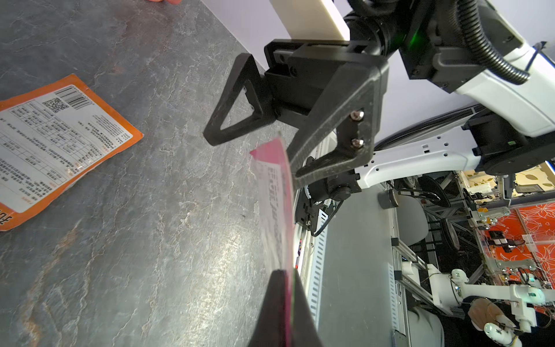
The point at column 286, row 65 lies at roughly 14.3 centimetres from the camera.
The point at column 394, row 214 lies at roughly 88.5 centimetres from the camera.
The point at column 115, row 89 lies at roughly 30.0 centimetres from the camera.
